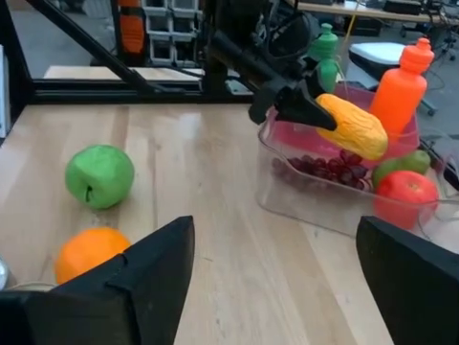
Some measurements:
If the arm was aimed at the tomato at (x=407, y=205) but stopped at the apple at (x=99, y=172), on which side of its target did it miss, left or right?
Left

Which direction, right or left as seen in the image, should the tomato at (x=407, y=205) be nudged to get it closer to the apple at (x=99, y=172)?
Left

